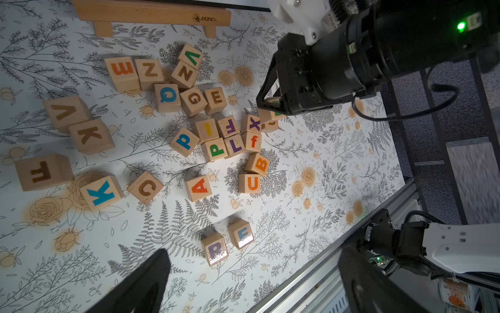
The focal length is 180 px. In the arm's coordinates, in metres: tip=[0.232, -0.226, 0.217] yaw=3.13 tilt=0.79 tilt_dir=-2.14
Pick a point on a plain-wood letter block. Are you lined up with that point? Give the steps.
Plain-wood letter block: at (68, 111)
Going straight down, the gripper lands at: (190, 213)
Error right in the image ≈ -0.143 m
Error up in the image ≈ 0.114 m
Image right, in the arm's axes = (cos(yaw), sin(yaw)) = (cos(3.13), sin(3.13)) = (-1.000, 0.012)
Image up, in the arm's axes = (-sin(yaw), cos(yaw)) = (-0.012, -1.000)
Move = error right · image right + error up · image up = -0.143 · (-1.000, 0.012) + 0.114 · (-0.012, -1.000) = (0.142, -0.116) m
Target = tip + move = (0.232, -0.226) + (0.142, -0.116) = (0.374, -0.342) m
Distance to move = √(0.142² + (-0.116)²) = 0.183 m
Lined up (within 0.02 m)? 0.183 ≥ 0.02, so no
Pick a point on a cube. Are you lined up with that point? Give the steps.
Cube: at (91, 135)
Going straight down, the gripper lands at: (190, 213)
Error right in the image ≈ -0.121 m
Error up in the image ≈ 0.092 m
Image right, in the arm's axes = (cos(yaw), sin(yaw)) = (cos(3.13), sin(3.13)) = (-1.000, 0.012)
Image up, in the arm's axes = (-sin(yaw), cos(yaw)) = (-0.012, -1.000)
Move = error right · image right + error up · image up = -0.121 · (-1.000, 0.012) + 0.092 · (-0.012, -1.000) = (0.120, -0.093) m
Target = tip + move = (0.232, -0.226) + (0.120, -0.093) = (0.352, -0.319) m
Distance to move = √(0.120² + (-0.093)²) = 0.152 m
Lined up (within 0.02 m)? 0.152 ≥ 0.02, so no
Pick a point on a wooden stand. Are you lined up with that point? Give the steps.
Wooden stand: at (101, 12)
Going straight down, the gripper lands at: (190, 213)
Error right in the image ≈ -0.122 m
Error up in the image ≈ 0.222 m
Image right, in the arm's axes = (cos(yaw), sin(yaw)) = (cos(3.13), sin(3.13)) = (-1.000, 0.012)
Image up, in the arm's axes = (-sin(yaw), cos(yaw)) = (-0.012, -1.000)
Move = error right · image right + error up · image up = -0.122 · (-1.000, 0.012) + 0.222 · (-0.012, -1.000) = (0.119, -0.223) m
Target = tip + move = (0.232, -0.226) + (0.119, -0.223) = (0.351, -0.449) m
Distance to move = √(0.119² + (-0.223)²) = 0.253 m
Lined up (within 0.02 m)? 0.253 ≥ 0.02, so no
